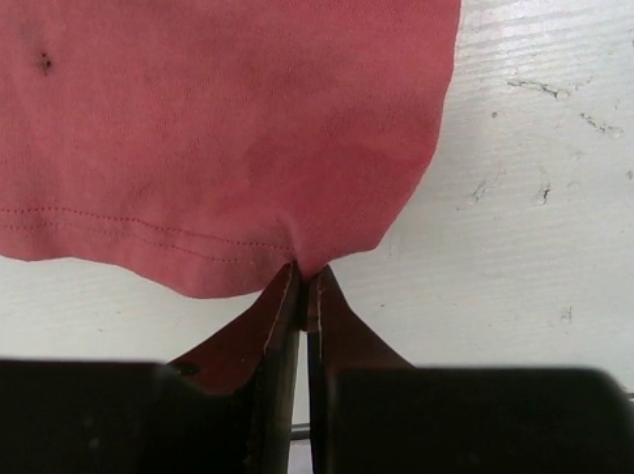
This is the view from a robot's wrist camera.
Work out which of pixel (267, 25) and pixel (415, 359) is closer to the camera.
pixel (267, 25)
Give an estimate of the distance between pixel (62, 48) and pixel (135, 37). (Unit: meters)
0.023 m
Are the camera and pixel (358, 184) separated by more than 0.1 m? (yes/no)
yes
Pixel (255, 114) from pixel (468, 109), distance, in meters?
0.064 m
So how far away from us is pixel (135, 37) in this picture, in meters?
0.145 m
